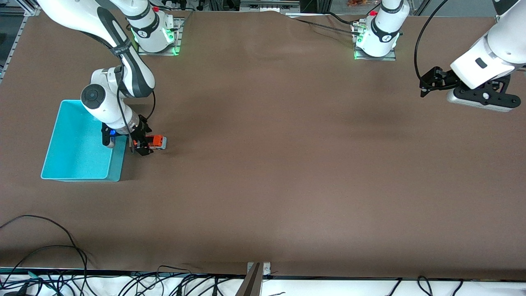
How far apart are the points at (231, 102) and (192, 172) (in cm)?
34.3
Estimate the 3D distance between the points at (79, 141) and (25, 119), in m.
0.271
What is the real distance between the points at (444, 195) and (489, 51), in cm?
73.9
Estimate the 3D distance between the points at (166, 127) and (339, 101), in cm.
75.4
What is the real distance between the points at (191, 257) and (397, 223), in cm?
77.5
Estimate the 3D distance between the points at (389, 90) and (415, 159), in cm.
32.6
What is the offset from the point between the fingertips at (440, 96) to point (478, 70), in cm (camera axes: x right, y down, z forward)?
-6.5, -0.9, -20.4
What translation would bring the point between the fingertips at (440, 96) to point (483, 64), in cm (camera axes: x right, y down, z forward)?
-5.8, -1.9, -20.6
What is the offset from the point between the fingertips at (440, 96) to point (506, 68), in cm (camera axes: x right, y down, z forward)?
-2.6, -0.8, -21.5
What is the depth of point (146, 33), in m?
1.161
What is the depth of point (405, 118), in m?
1.148
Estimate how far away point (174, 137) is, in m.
1.120
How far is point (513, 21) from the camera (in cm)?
42.2
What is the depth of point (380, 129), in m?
1.130
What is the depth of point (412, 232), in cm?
100.1
